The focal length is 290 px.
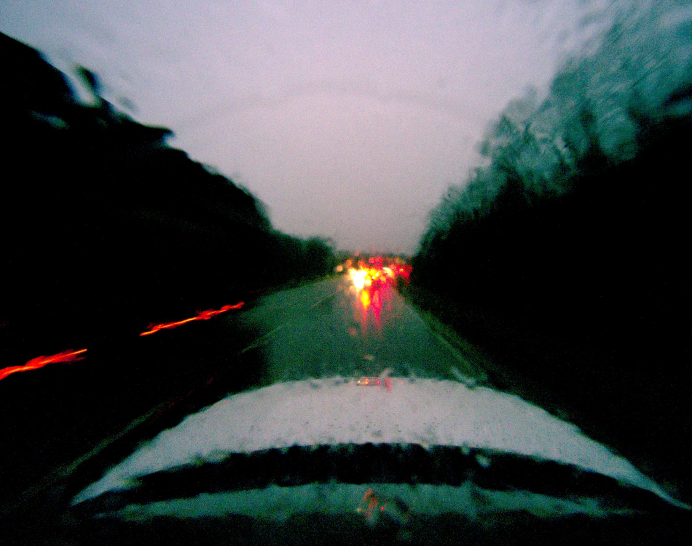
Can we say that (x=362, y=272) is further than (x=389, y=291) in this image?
Yes

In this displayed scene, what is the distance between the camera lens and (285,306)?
39.0ft

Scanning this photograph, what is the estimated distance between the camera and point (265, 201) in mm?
8688

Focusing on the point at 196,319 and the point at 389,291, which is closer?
the point at 196,319

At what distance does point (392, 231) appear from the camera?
33673mm

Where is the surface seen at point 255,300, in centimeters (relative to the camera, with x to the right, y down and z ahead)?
(-250, 77, 826)

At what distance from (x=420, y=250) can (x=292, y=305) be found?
23.9m

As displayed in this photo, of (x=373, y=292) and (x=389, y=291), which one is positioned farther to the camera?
(x=389, y=291)

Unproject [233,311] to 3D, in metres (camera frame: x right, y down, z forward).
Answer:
(-2.73, 0.92, 7.25)

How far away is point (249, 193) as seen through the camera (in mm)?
7779

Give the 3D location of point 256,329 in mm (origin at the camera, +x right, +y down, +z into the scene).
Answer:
(-2182, 1386, 7259)

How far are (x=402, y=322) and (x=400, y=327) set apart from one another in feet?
1.86

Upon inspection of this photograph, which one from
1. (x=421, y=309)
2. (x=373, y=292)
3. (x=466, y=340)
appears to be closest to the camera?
(x=466, y=340)

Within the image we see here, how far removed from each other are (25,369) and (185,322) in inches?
90.6

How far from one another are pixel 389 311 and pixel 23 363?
32292 mm

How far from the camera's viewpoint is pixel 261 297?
866 cm

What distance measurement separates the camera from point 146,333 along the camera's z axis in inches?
171

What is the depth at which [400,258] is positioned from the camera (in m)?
33.7

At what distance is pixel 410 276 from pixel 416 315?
24716 mm

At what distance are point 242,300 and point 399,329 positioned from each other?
2779 centimetres

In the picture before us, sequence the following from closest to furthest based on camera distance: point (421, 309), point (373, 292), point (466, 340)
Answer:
point (466, 340) < point (421, 309) < point (373, 292)

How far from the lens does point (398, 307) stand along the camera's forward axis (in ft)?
111

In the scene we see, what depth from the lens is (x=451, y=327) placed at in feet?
24.7
